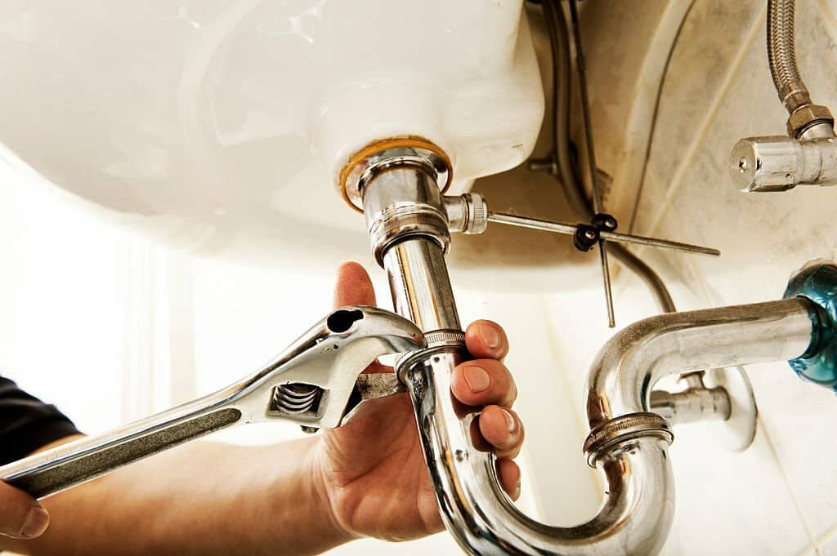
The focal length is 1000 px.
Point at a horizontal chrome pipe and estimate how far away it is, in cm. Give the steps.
Position in the image: (692, 349)
Edges: (588, 383), (812, 309)
Size in the image = √((812 − 588)² + (383 − 309)²) = 236 px
True size ≈ 12.9 cm
Distance from the camera = focal length × true size / size in the image = 1000 × 12.9 / 236 = 54.7 cm
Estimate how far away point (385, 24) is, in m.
0.573
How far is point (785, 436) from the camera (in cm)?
61.3
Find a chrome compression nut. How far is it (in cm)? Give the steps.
Position in the image: (625, 433)
Edges: (584, 446), (668, 421)
Size in the image = √((668 − 584)² + (446 − 421)²) = 88 px
True size ≈ 4.4 cm
Distance from the camera = focal length × true size / size in the image = 1000 × 4.4 / 88 = 50.0 cm
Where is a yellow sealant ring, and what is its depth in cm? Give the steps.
Position in the image: (384, 146)
Edges: (340, 171), (440, 148)
Size in the image = √((440 − 340)² + (171 − 148)²) = 103 px
True size ≈ 6.1 cm
Distance from the camera = focal length × true size / size in the image = 1000 × 6.1 / 103 = 59.2 cm
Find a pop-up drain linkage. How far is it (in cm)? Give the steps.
Position in the image: (583, 233)
Edges: (445, 208), (718, 251)
Size in the image = √((718 − 445)² + (251 − 208)²) = 276 px
True size ≈ 17.7 cm
Distance from the camera = focal length × true size / size in the image = 1000 × 17.7 / 276 = 64.1 cm
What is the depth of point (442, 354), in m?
0.536
